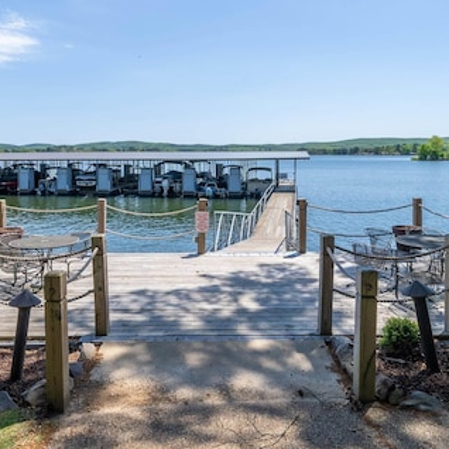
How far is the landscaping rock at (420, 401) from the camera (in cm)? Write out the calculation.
Edge pixels: (400, 401), (441, 408)
Actual span ≈ 30.4 cm
Span in the image = √((441 - 400)² + (408 - 401)²) = 42 px
Focal length ≈ 440 px
Depth = focal length × actual span / span in the image = 440 × 30.4 / 42 = 318.5 cm
